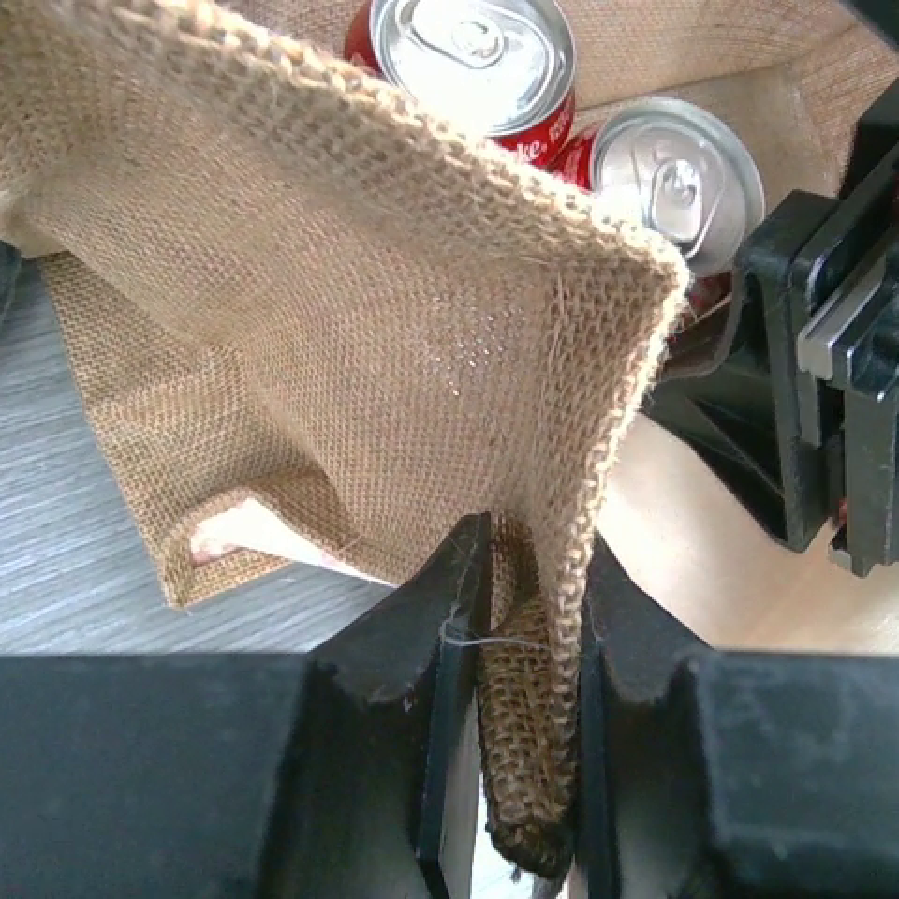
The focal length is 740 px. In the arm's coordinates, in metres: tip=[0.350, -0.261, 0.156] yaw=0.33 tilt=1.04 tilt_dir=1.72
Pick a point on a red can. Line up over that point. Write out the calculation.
Red can: pixel (491, 64)
Going straight down, the gripper lands at: (521, 535)
Offset right in the image ≈ -0.001 m
Offset up in the image ≈ 0.124 m
Image right, in the arm's axes = (cos(yaw), sin(yaw)) = (cos(0.33), sin(0.33)) = (0.946, 0.324)
Image up, in the arm's axes = (-sin(yaw), cos(yaw)) = (-0.324, 0.946)
Move = offset right * image right + offset up * image up = -0.001 * (0.946, 0.324) + 0.124 * (-0.324, 0.946) = (-0.041, 0.117) m
Target = tip + move = (0.350, -0.261) + (-0.041, 0.117) = (0.309, -0.144) m
Distance to move = sqrt((-0.041)^2 + 0.117^2) = 0.124 m
Lined up already (within 0.02 m)? 0.124 >= 0.02, so no
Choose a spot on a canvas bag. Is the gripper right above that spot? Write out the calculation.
Canvas bag: pixel (341, 317)
Going straight down, the gripper lands at: (521, 535)
Offset right in the image ≈ -0.037 m
Offset up in the image ≈ 0.046 m
Image right, in the arm's axes = (cos(yaw), sin(yaw)) = (cos(0.33), sin(0.33)) = (0.946, 0.324)
Image up, in the arm's axes = (-sin(yaw), cos(yaw)) = (-0.324, 0.946)
Move = offset right * image right + offset up * image up = -0.037 * (0.946, 0.324) + 0.046 * (-0.324, 0.946) = (-0.050, 0.032) m
Target = tip + move = (0.350, -0.261) + (-0.050, 0.032) = (0.300, -0.229) m
Distance to move = sqrt((-0.050)^2 + 0.032^2) = 0.059 m
Lined up (within 0.02 m)? 0.059 >= 0.02, so no
